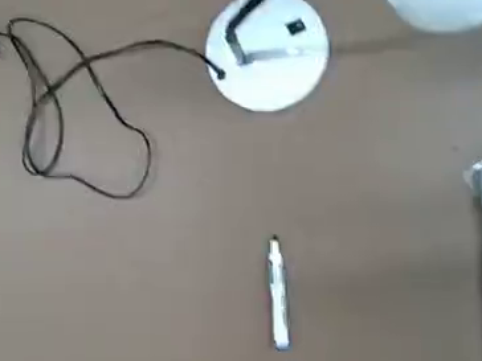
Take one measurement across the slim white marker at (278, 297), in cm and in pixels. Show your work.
True size ≈ 13.6 cm
Edge pixels: (274, 235), (282, 350)
Apparent size = √((282 − 274)² + (350 − 235)²) = 115 px
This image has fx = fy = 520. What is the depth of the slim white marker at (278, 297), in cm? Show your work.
Depth = focal length × true size / apparent size = 520 × 13.6 / 115 = 61.5 cm
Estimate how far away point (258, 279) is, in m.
0.618
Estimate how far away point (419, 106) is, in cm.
58.8
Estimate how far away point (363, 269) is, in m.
0.601
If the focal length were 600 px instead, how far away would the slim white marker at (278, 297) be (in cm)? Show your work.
Depth = focal length × true size / apparent size = 600 × 13.6 / 115 = 71.0 cm
